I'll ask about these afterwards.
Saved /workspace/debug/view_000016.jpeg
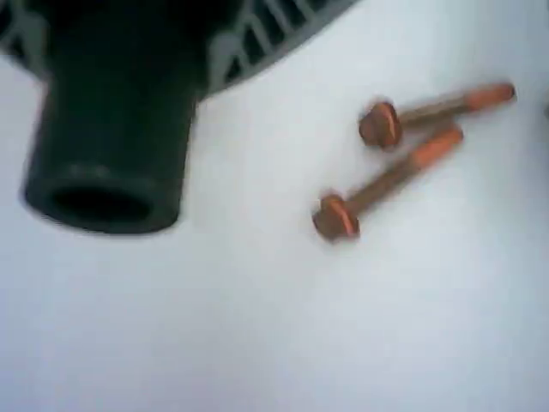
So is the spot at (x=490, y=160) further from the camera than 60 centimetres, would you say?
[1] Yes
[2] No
2

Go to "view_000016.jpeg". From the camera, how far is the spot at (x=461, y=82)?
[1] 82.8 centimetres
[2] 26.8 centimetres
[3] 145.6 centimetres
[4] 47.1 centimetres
2

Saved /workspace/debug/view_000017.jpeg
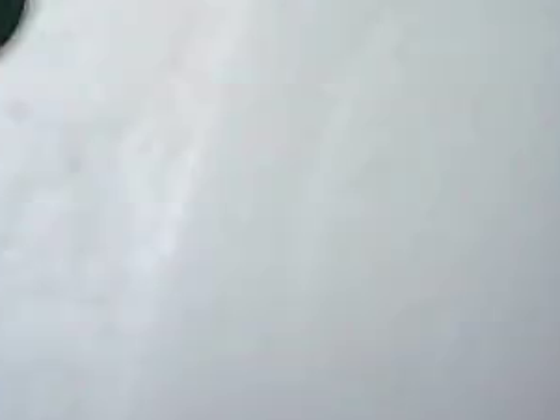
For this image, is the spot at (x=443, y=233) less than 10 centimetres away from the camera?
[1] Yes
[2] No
2

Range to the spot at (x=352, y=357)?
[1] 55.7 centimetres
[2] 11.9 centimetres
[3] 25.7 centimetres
3

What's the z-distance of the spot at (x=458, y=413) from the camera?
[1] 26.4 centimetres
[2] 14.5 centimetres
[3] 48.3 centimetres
1

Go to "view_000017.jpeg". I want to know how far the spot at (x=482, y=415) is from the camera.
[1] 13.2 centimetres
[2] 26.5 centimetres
2

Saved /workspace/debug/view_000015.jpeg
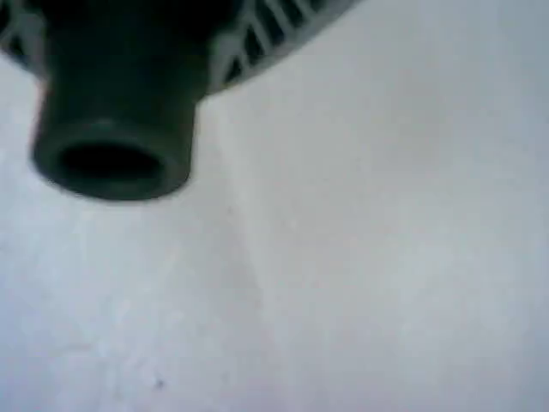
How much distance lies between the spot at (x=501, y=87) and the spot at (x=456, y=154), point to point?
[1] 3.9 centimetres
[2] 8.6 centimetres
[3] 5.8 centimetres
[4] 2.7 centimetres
1

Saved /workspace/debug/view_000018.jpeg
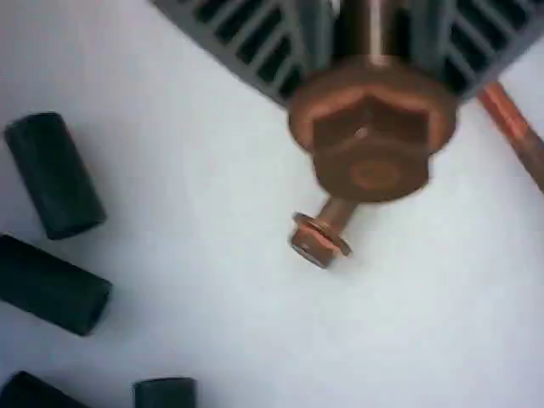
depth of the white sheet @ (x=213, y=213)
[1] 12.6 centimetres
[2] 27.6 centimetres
2

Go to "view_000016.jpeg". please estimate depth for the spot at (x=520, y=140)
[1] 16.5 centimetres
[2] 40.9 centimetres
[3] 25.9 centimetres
3

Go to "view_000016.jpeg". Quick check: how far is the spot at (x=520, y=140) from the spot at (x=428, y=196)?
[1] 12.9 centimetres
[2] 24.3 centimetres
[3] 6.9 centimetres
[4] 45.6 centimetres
3

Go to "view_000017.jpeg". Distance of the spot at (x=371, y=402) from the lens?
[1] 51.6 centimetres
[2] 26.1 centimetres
2

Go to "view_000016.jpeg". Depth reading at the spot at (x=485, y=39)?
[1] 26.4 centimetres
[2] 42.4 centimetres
1

